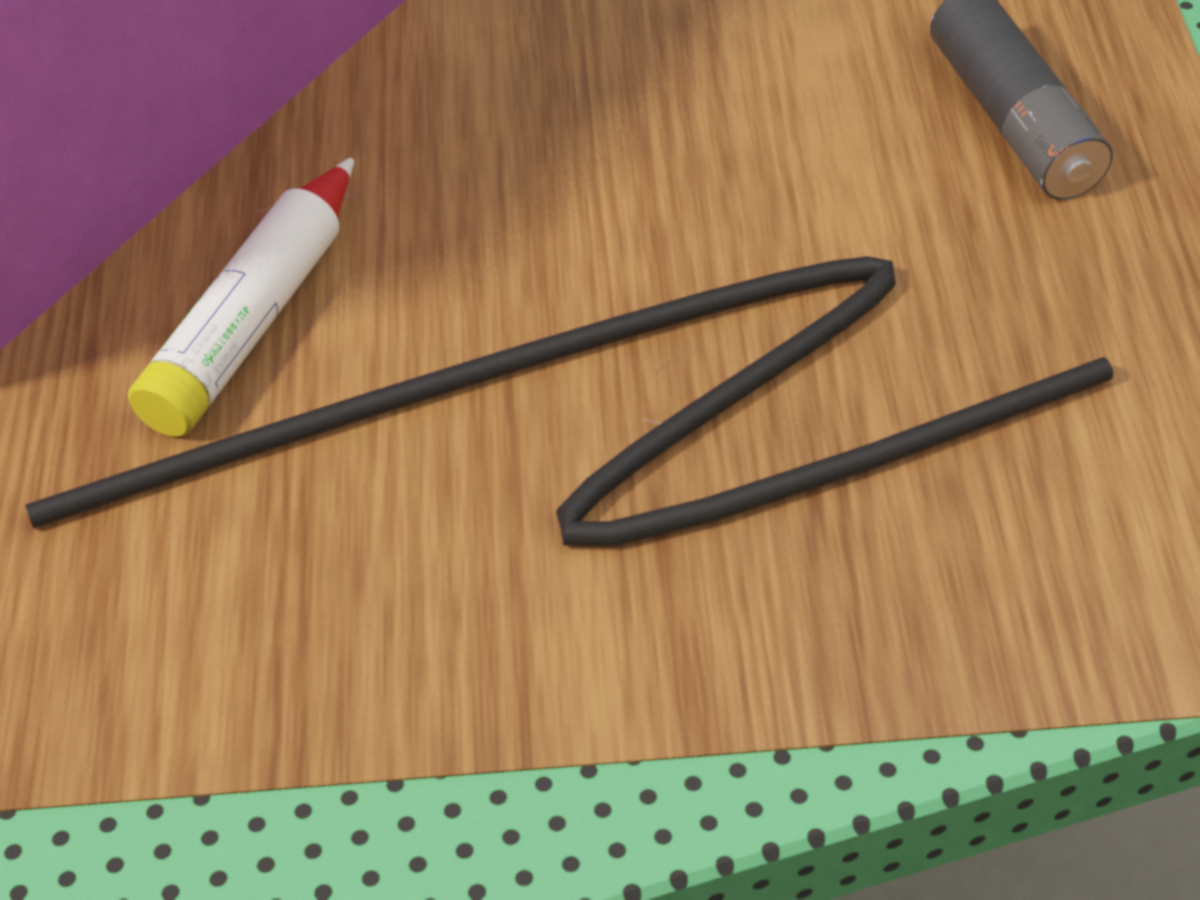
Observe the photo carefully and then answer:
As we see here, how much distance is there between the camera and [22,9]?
19.09 inches

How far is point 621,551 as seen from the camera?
0.478 metres

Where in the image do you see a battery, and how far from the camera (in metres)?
(1022,96), 0.547 metres

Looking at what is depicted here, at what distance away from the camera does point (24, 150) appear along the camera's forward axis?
0.505 metres

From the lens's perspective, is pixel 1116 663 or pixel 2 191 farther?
pixel 2 191

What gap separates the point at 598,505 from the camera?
19.18 inches

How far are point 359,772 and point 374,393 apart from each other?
0.105 m

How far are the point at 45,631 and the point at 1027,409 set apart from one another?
240 millimetres

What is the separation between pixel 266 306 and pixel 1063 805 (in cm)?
23.0

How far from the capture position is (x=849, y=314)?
51.7 centimetres

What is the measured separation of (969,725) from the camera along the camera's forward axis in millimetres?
443

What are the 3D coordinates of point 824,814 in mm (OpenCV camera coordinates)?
(48, 77, 431)

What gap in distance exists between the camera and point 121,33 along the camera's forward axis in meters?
0.517

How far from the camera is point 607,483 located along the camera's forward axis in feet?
1.591

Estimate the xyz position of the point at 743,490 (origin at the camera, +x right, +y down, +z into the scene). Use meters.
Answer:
(0.034, 0.010, 0.480)

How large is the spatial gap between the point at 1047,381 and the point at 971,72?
0.361 feet

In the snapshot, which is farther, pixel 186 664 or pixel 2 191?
pixel 2 191
